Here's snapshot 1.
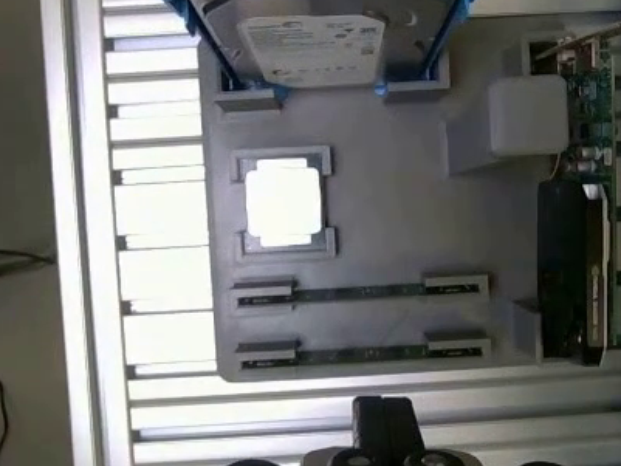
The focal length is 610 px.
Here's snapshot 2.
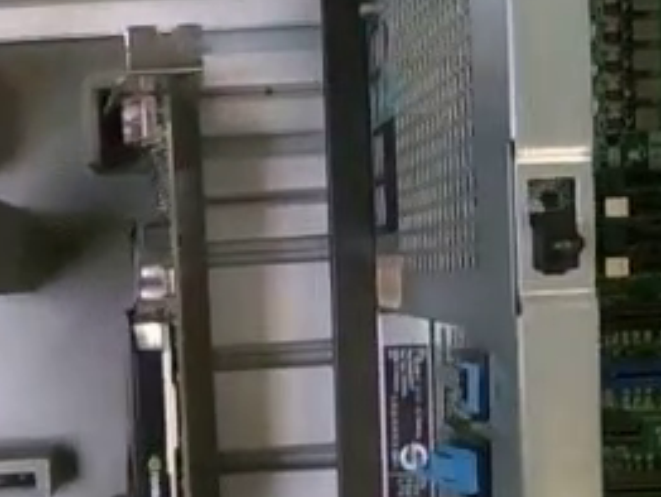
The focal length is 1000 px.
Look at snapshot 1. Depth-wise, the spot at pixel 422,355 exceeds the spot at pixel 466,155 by 5 cm.
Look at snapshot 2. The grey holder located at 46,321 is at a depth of 35 cm.
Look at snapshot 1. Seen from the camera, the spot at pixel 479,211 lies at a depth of 36 cm.
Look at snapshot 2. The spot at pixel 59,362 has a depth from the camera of 35 cm.
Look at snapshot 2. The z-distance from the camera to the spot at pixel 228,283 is 38 cm.
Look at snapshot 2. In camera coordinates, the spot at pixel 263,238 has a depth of 38 cm.
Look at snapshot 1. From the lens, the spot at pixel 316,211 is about 35 cm away.
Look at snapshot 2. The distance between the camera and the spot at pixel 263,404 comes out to 38 cm.
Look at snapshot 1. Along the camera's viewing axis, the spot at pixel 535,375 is 37 cm out.
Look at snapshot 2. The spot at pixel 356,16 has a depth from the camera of 36 cm.
